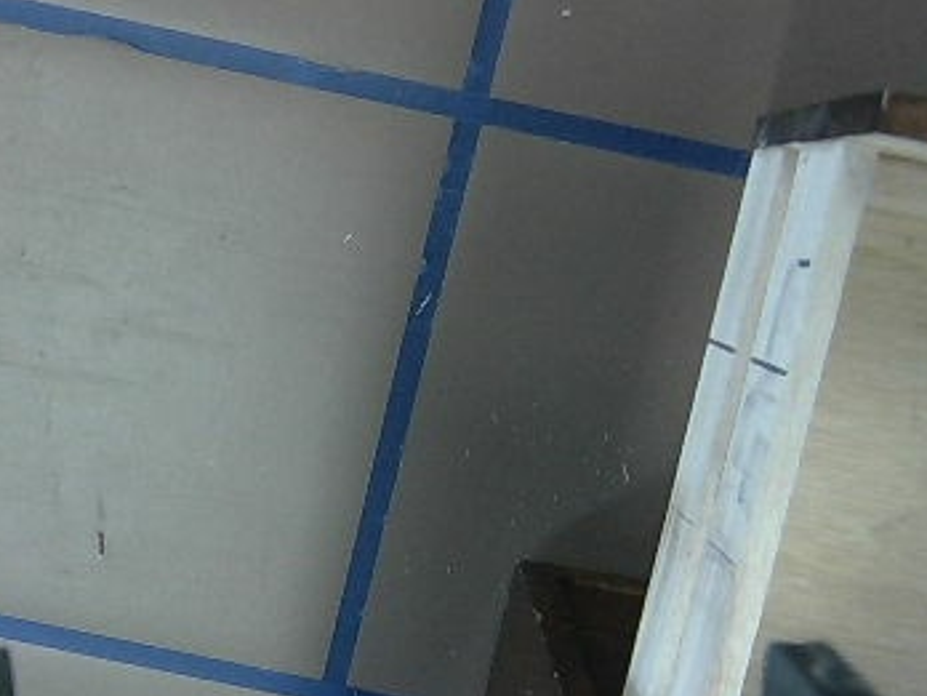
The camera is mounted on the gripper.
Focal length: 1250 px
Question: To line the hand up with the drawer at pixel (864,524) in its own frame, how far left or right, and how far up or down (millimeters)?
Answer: Go 135 mm to the right and 41 mm down.

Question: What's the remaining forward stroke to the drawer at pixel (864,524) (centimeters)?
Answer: Around 17.0 cm forward.

